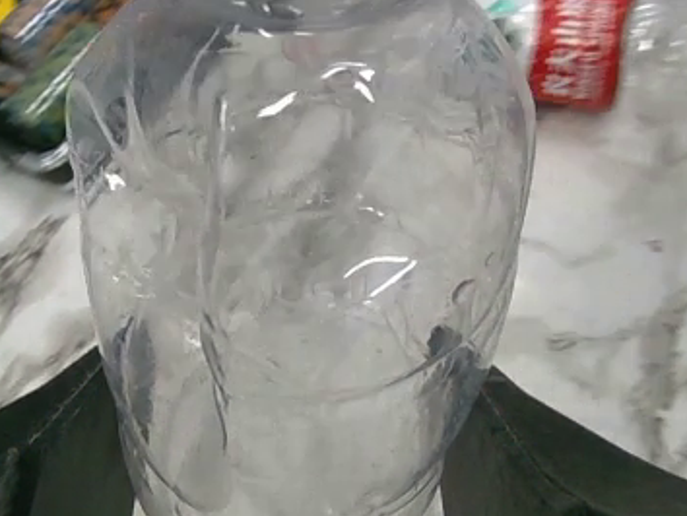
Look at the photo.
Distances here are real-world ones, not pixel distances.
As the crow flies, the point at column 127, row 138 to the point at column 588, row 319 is 304 millimeters.
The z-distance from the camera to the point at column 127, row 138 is 84 millimeters.
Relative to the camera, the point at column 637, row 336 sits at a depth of 346 millimeters.
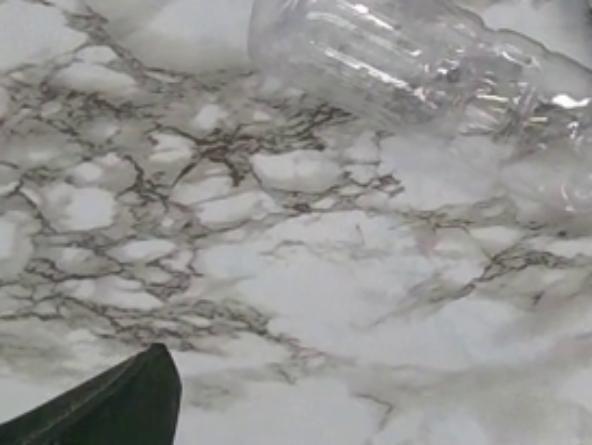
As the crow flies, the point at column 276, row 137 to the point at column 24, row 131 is 109 millimeters.
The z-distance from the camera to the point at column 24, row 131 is 404 millimeters.
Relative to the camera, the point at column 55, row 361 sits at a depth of 355 millimeters.
